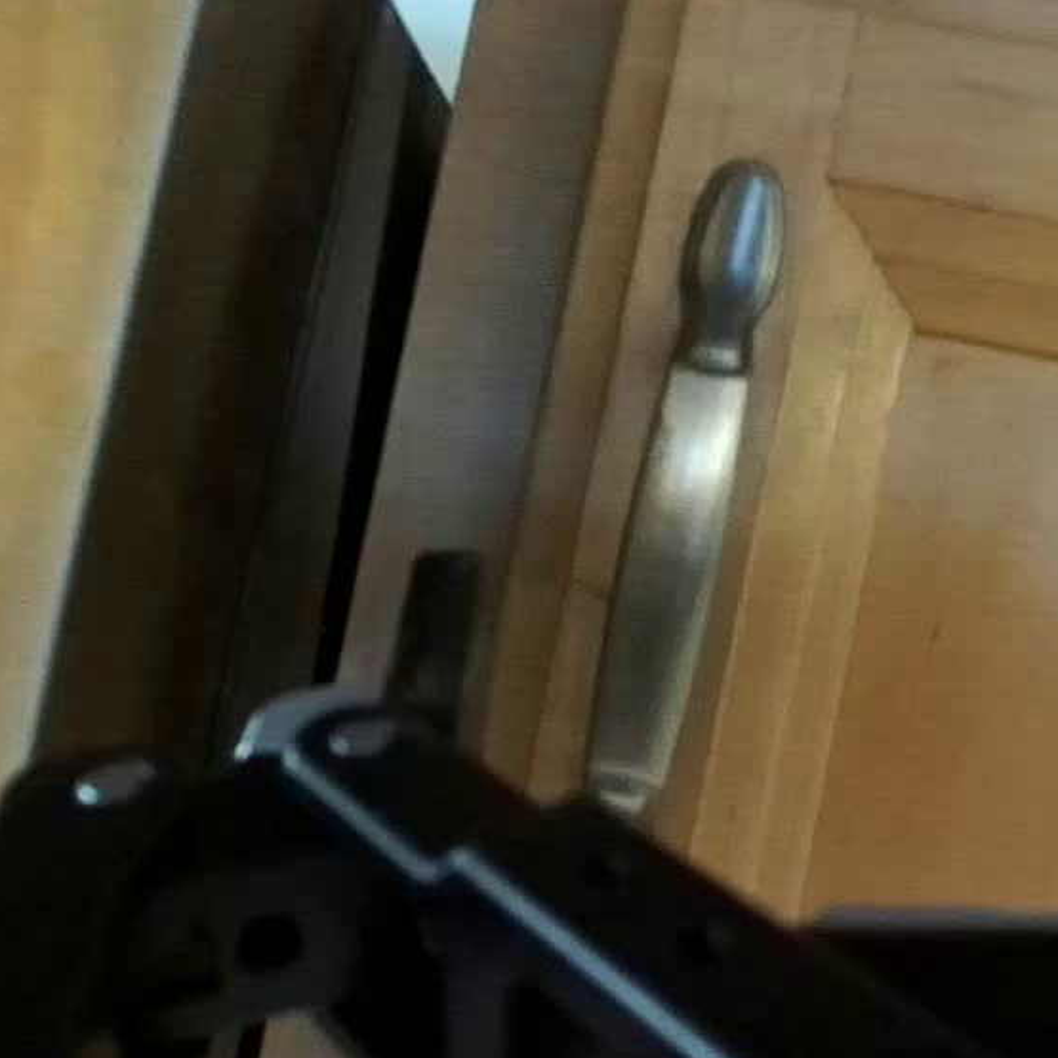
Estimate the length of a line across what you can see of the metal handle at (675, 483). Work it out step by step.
True size ≈ 1.3 cm
Opposite edges: (640, 476), (730, 495)
Size in the image = √((730 - 640)² + (495 - 476)²) = 92 px
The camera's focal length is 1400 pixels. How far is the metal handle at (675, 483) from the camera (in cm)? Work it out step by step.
Distance = focal length · true size / size in the image = 1400 · 1.3 / 92 = 19.8 cm
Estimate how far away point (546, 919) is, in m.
0.09
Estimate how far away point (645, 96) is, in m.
0.22
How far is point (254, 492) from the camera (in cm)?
18.5
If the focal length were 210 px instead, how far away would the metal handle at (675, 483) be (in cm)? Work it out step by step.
Distance = focal length · true size / size in the image = 210 · 1.3 / 92 = 3.0 cm
